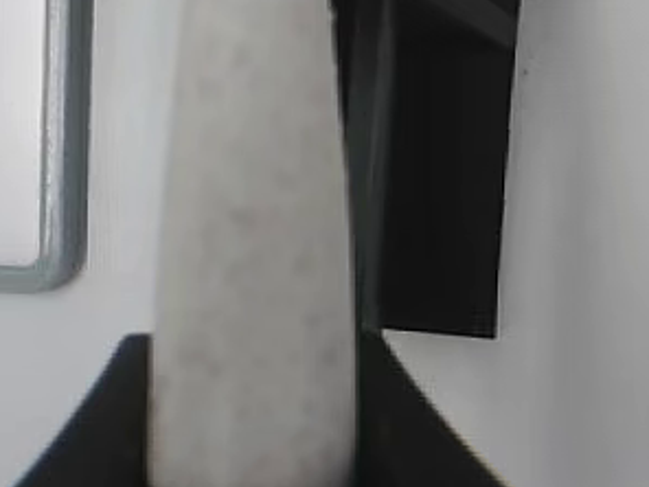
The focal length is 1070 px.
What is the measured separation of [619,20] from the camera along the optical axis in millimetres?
284

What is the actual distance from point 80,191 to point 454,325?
110mm

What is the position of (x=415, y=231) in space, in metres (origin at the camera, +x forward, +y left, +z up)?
(0.289, -0.024, 0.003)

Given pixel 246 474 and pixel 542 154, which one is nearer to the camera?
pixel 246 474

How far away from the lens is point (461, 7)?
21.9cm

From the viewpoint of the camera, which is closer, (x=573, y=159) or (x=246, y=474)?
(x=246, y=474)

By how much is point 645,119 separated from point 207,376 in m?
0.22

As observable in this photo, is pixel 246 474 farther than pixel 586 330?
No

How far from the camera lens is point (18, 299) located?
0.31m

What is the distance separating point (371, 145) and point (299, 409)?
9.0 cm

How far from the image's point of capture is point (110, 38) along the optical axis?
29.6cm

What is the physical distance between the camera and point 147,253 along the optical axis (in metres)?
0.30

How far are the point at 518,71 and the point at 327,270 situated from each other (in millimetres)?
206

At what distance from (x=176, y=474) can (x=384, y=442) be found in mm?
18

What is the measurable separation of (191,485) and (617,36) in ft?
0.74

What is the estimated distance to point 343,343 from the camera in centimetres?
9.5

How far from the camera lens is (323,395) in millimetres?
92

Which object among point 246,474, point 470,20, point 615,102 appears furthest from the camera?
point 615,102

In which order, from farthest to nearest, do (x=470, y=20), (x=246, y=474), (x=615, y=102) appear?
(x=615, y=102) → (x=470, y=20) → (x=246, y=474)

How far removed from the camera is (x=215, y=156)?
94 millimetres

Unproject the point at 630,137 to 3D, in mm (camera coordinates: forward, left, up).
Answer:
(286, -80, 28)

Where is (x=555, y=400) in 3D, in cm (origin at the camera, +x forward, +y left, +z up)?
(29.5, -6.2, -4.2)

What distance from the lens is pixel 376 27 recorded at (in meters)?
0.17
